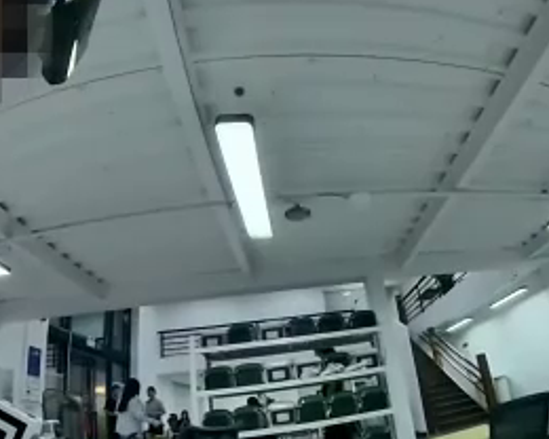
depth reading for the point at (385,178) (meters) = 2.74
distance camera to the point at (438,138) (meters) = 2.32
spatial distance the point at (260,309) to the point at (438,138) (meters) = 4.09
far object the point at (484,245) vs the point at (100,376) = point at (100,376)
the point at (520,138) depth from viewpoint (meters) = 2.22
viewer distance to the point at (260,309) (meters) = 5.41
